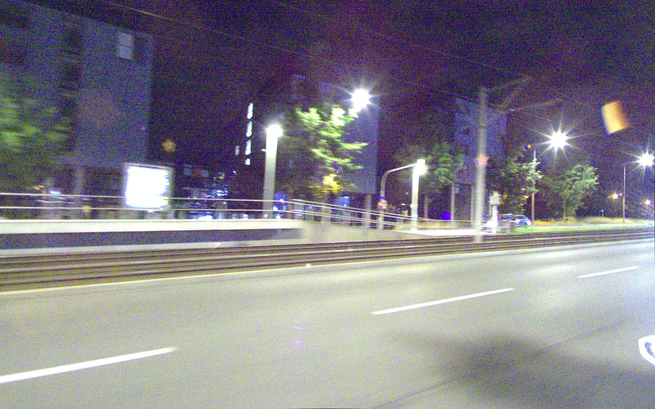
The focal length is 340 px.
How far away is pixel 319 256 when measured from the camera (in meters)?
10.5

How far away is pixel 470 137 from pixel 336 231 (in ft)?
169

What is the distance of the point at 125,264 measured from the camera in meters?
8.16

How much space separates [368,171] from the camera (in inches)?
1949

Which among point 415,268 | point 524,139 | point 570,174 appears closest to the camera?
point 415,268

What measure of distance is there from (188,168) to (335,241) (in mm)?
43480

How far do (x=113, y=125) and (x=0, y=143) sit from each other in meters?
16.6

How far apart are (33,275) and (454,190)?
59240 millimetres

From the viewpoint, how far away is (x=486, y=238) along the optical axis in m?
17.8

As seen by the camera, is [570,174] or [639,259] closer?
[639,259]

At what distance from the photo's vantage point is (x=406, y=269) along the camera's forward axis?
8.04 metres

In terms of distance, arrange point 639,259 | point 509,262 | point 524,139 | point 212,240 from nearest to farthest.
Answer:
point 509,262 → point 639,259 → point 212,240 → point 524,139

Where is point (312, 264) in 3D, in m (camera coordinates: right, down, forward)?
(-0.41, 1.30, 7.85)

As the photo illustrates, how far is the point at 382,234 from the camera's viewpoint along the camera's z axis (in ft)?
60.6

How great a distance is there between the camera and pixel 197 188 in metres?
52.6

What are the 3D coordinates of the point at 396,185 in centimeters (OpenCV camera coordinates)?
(1407, -436, 7088)

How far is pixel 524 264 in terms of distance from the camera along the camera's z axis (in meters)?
8.89

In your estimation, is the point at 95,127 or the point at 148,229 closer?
the point at 148,229

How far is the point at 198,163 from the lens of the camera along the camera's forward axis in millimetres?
52697

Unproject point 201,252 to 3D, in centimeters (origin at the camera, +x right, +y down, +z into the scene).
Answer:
(-419, 141, 1093)

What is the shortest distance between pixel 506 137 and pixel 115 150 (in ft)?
158

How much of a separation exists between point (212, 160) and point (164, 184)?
135 ft

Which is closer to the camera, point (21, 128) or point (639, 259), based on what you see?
point (639, 259)
